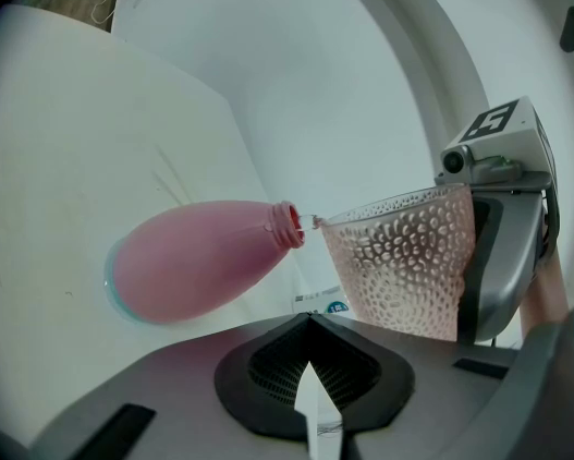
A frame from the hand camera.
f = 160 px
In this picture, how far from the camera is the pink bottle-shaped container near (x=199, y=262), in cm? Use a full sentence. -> The distance from the camera to the pink bottle-shaped container near (x=199, y=262) is 8.1 cm.
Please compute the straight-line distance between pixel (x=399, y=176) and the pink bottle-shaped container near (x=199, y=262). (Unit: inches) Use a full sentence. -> Pixel (x=399, y=176) and the pink bottle-shaped container near (x=199, y=262) are 22.7 in apart.
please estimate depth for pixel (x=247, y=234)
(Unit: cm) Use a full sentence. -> The depth of pixel (x=247, y=234) is 8.0 cm.
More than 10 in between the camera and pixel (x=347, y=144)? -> yes
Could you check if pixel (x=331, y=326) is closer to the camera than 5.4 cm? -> no
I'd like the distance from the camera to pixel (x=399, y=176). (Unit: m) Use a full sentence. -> The depth of pixel (x=399, y=176) is 0.445 m.
